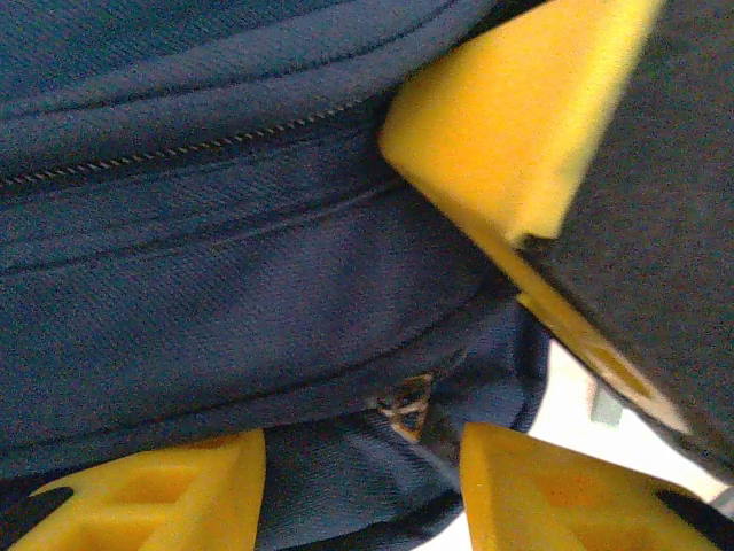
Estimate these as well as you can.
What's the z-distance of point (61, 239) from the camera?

It's 6.7 centimetres away.

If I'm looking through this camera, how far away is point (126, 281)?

Around 6.9 centimetres.

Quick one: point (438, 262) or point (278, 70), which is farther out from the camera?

My answer is point (438, 262).

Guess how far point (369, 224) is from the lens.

8.1 centimetres or so.

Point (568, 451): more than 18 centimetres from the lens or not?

no

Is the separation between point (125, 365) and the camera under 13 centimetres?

yes

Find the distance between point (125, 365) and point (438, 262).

5.7 centimetres

